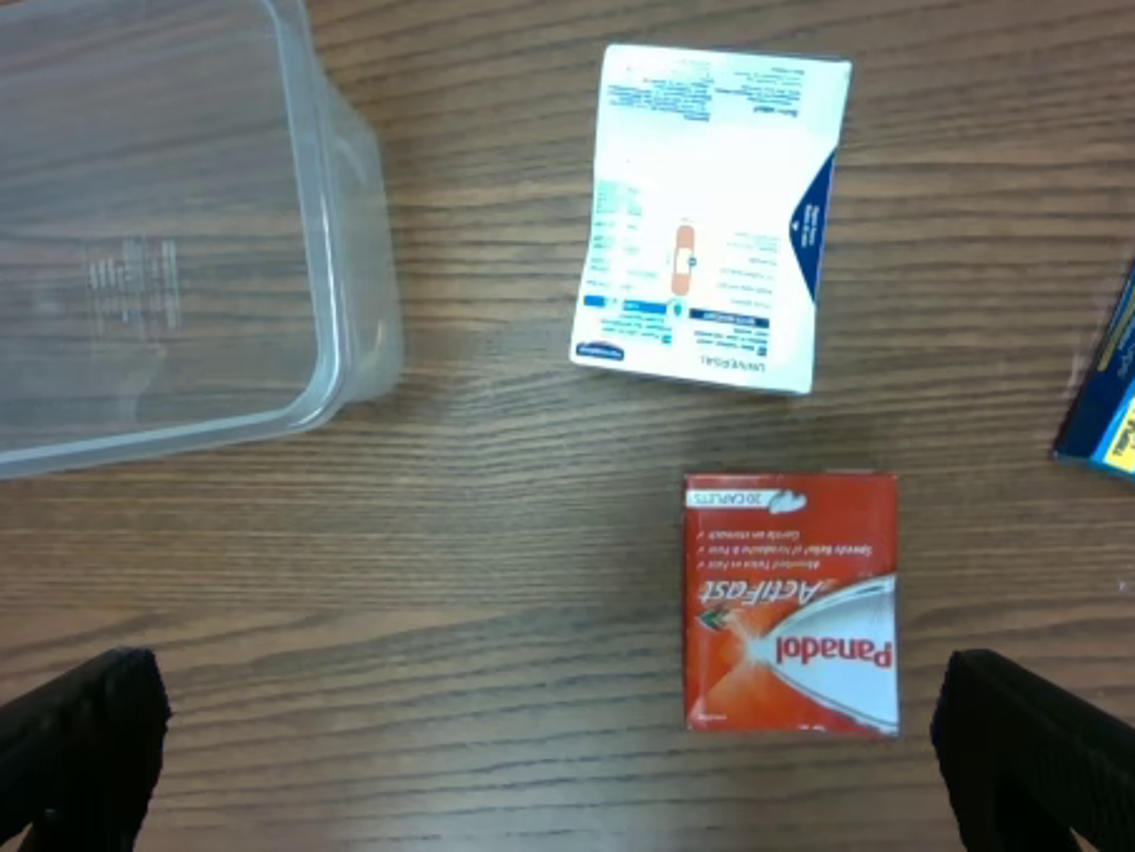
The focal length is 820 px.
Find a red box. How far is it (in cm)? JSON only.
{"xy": [792, 529], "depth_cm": 27.1}
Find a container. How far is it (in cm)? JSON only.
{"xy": [71, 271], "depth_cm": 33.7}
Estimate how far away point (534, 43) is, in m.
0.311
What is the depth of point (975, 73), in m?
0.291
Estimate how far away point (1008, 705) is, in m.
0.080
